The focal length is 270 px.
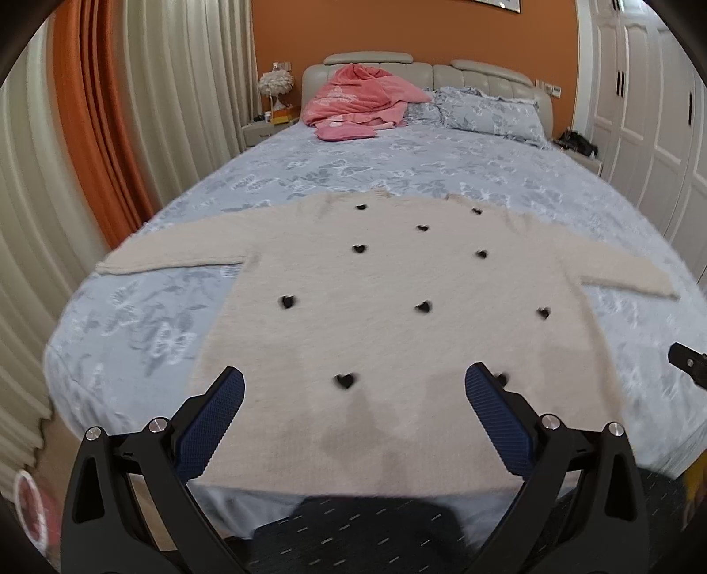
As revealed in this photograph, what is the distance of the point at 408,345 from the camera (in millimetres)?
284

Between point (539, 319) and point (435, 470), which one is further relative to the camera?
point (539, 319)

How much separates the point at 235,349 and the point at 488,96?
189.7 centimetres

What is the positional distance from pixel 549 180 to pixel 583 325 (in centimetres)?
71.5

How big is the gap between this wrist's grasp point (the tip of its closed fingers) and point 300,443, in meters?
0.14

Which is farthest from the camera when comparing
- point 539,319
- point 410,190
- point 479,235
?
point 410,190

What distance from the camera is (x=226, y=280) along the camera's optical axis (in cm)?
37.9

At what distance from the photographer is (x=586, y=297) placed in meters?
0.29

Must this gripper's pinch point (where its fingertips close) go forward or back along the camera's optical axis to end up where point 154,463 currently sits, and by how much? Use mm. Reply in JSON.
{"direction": "back", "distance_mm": 83}

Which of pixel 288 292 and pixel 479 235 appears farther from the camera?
pixel 479 235

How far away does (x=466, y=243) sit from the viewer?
16.20 inches

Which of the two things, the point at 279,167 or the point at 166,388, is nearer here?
the point at 166,388

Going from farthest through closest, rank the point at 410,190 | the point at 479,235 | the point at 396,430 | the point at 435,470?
the point at 410,190 → the point at 479,235 → the point at 396,430 → the point at 435,470

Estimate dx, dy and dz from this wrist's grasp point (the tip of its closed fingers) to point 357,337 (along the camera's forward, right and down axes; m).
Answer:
(0.169, 0.006, 0.020)

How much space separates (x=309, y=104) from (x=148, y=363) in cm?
164.5

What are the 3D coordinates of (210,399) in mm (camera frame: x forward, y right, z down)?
(83, -51, 41)

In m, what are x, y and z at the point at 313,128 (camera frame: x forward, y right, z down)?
(1.241, -0.205, -0.827)

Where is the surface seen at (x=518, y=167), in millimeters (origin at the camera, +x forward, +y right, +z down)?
(778, 597, -430)

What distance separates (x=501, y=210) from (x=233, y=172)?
2.590ft

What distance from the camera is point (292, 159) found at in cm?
81.6

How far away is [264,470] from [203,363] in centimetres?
14.6

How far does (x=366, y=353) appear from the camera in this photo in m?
0.28

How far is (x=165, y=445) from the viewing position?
2.29 inches

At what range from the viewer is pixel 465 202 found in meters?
0.53

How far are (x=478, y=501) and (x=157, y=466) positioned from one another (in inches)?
9.37

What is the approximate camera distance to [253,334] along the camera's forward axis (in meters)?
0.30

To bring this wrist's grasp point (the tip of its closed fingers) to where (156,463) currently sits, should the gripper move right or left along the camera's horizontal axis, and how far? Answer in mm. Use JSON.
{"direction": "left", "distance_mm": 53}
